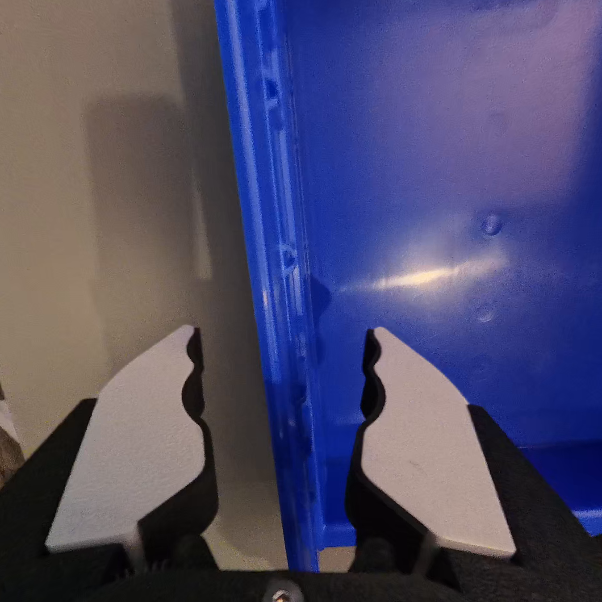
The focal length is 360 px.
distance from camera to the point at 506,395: 20.6 cm
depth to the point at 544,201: 18.9 cm
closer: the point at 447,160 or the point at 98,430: the point at 98,430
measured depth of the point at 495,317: 19.8 cm
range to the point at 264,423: 21.1 cm
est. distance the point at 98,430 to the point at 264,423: 14.5 cm
